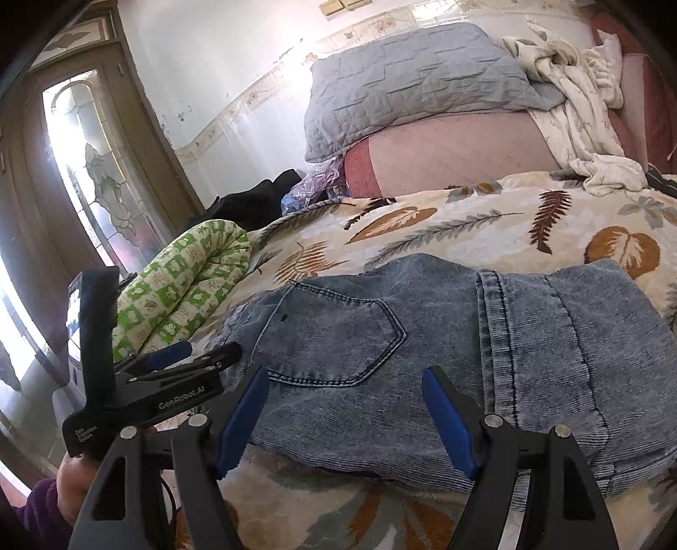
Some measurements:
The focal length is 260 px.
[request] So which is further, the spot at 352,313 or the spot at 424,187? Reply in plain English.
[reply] As for the spot at 352,313 and the spot at 424,187, the farther away is the spot at 424,187.
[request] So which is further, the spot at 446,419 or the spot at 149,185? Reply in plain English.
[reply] As for the spot at 446,419 and the spot at 149,185, the farther away is the spot at 149,185.
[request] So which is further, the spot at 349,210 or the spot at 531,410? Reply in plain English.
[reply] As for the spot at 349,210 and the spot at 531,410, the farther away is the spot at 349,210.
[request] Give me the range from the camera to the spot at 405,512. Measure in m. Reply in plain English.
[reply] The distance from the camera to the spot at 405,512 is 0.109 m.
